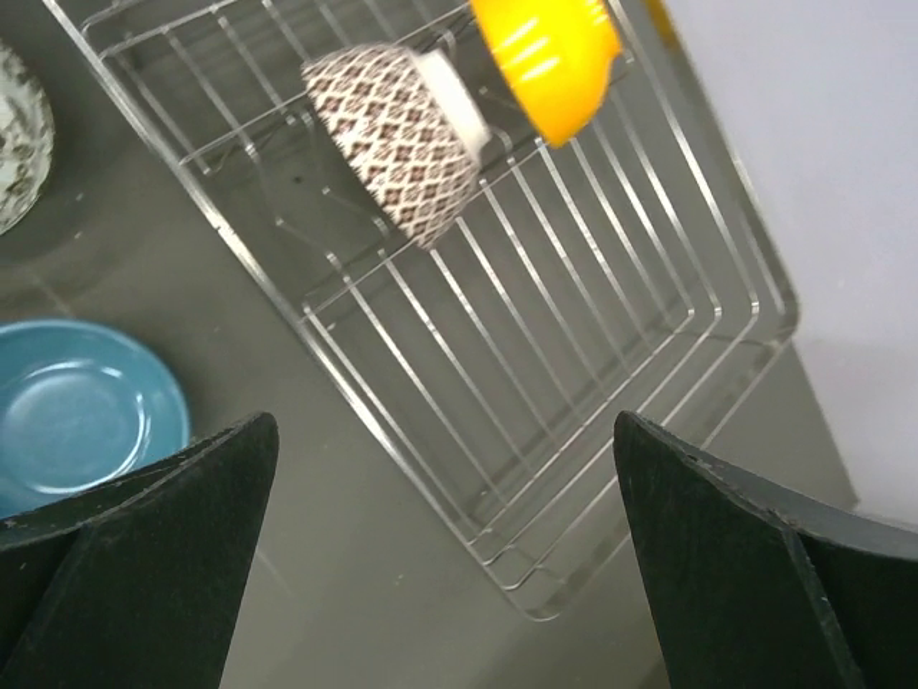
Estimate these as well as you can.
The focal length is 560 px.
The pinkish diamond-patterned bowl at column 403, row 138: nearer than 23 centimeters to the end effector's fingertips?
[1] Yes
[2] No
1
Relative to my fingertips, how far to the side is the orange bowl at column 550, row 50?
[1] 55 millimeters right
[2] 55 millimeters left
1
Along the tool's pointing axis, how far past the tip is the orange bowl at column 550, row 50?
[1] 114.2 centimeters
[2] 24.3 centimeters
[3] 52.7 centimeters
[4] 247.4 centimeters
2
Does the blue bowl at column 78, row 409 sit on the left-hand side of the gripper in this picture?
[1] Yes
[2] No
1
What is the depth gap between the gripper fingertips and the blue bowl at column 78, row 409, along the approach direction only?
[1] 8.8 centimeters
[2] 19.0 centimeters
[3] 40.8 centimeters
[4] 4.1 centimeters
1
